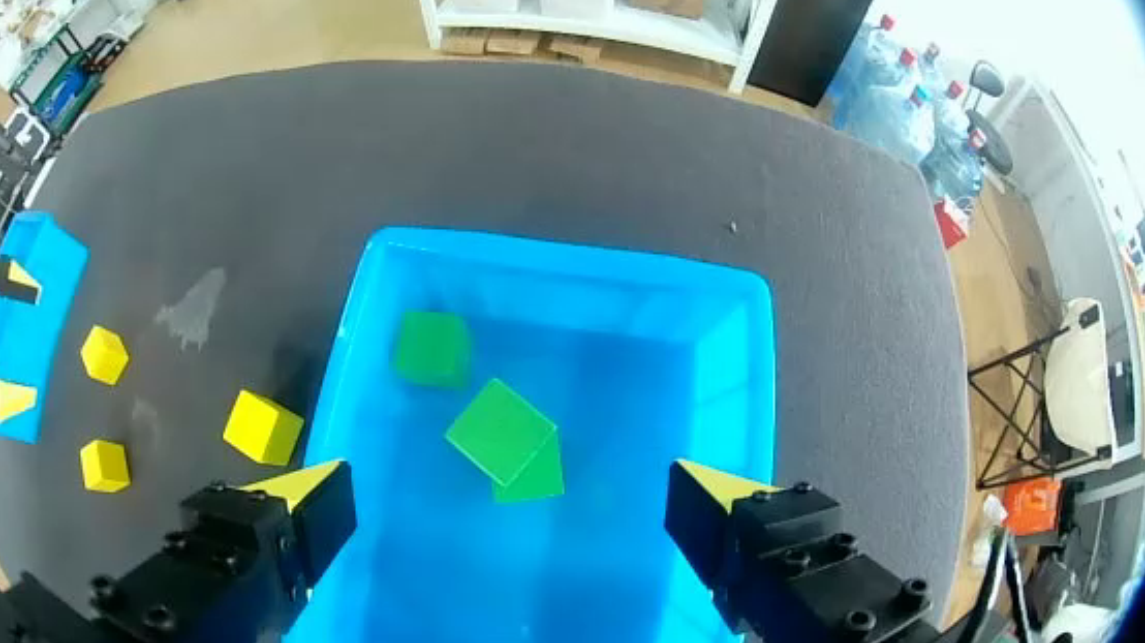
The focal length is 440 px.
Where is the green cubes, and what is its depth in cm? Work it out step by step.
Location: (503, 429)
Edges: (483, 473), (548, 418)
Span in the image = √((548 − 483)² + (473 − 418)²) = 85 px
Actual span ≈ 3.0 cm
Distance = focal length × actual span ÷ span in the image = 440 × 3.0 ÷ 85 = 15.5 cm
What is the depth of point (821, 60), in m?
1.036
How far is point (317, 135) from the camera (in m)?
0.299
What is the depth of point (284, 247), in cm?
26.2
